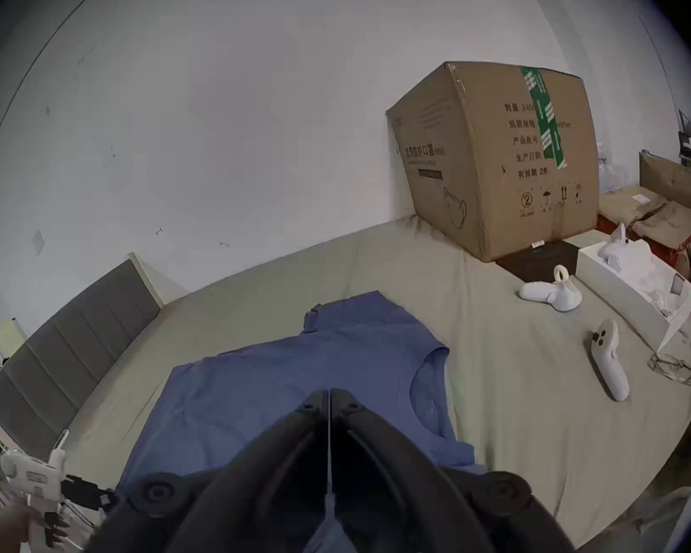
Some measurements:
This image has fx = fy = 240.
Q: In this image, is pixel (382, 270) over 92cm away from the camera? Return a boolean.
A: false
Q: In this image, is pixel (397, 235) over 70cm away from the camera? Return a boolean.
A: true
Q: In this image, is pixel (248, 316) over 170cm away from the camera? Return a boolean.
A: false
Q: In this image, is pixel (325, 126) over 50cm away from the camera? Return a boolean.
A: true
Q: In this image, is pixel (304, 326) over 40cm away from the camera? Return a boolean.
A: true
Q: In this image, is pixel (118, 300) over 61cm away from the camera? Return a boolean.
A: true
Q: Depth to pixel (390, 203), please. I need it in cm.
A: 109.3cm
